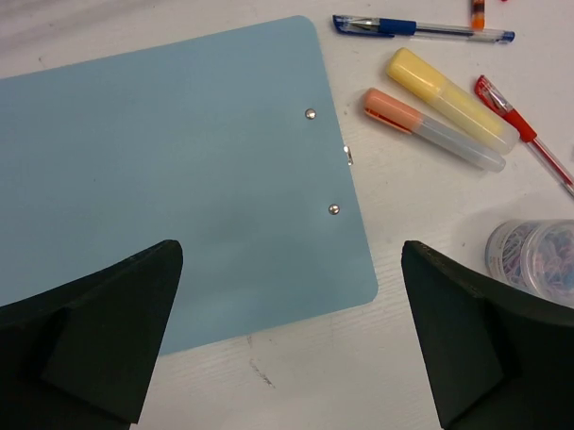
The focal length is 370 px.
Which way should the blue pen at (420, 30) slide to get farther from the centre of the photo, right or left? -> right
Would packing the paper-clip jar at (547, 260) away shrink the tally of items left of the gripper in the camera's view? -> no
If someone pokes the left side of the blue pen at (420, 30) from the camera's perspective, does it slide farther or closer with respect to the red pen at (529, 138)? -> closer
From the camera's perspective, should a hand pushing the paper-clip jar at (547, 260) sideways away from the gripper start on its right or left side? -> left
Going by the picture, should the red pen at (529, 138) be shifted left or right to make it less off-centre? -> left
